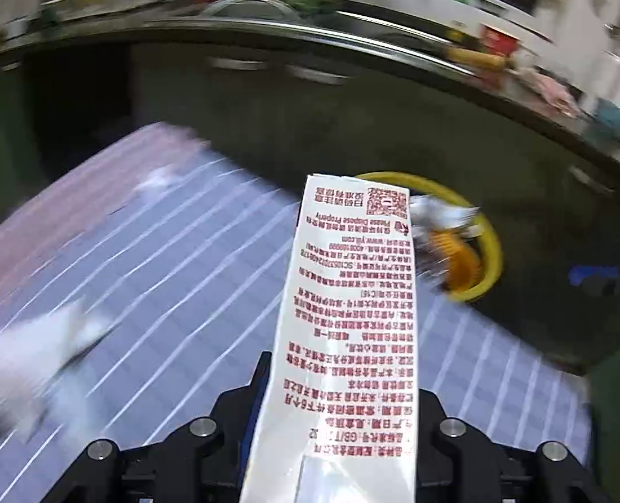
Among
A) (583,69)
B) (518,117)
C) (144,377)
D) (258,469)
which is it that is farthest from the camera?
(583,69)

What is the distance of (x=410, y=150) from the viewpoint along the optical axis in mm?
667

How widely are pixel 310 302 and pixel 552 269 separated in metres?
0.899

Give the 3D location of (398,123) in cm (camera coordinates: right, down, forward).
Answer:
(17.0, -25.4, 63.6)

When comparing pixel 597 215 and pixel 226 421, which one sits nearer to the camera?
pixel 226 421

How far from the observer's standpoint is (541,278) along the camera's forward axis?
767mm

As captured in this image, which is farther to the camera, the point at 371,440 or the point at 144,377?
the point at 144,377

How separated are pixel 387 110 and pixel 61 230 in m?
0.582

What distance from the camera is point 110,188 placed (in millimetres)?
306

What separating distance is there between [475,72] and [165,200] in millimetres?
622

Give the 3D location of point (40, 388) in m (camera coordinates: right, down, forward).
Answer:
(-0.172, 0.081, 0.156)

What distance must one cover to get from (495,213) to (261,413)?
0.767 metres

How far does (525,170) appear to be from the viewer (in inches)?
23.65

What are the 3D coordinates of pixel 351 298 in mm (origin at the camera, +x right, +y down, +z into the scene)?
(10, 12, 87)

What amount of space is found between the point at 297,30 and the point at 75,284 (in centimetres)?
61.6

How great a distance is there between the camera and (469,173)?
65.5 centimetres

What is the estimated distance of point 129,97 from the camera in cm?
76.1

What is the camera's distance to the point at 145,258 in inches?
10.53

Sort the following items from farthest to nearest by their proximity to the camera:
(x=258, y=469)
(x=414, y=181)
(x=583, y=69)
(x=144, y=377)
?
(x=583, y=69) → (x=414, y=181) → (x=144, y=377) → (x=258, y=469)

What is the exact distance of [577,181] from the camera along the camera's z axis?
1.844 ft

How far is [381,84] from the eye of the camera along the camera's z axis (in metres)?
0.592

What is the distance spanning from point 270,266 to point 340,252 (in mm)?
188

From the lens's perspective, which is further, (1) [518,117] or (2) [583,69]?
(2) [583,69]
